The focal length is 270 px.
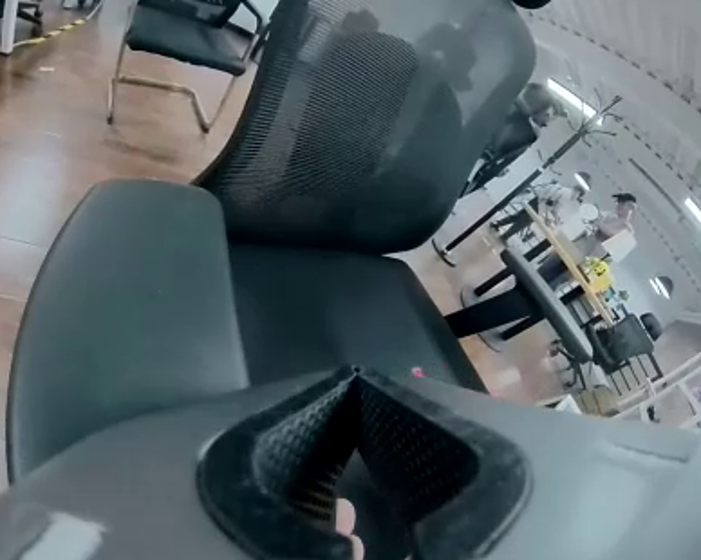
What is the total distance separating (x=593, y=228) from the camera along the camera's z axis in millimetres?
1435

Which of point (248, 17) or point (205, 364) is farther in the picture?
point (248, 17)

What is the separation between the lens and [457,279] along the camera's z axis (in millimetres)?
2038

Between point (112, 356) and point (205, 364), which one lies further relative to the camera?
point (205, 364)

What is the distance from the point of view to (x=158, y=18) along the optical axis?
0.628m

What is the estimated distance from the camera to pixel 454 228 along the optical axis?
256.6cm

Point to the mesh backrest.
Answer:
(364,56)

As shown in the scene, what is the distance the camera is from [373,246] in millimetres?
526

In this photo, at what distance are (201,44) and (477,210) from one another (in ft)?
10.381

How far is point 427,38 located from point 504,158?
59.04 inches

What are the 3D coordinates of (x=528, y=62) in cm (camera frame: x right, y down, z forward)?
(34.6, -40.5, 36.8)

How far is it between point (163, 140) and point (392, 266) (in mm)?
1204

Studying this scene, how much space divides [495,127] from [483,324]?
0.386 m

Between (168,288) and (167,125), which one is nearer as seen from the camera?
(168,288)

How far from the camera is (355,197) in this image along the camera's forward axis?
0.401 meters

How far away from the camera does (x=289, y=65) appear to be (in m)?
0.226

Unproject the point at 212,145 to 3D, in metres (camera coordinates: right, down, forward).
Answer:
(-0.703, -0.664, 1.183)

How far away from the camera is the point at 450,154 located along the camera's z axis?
0.423 meters
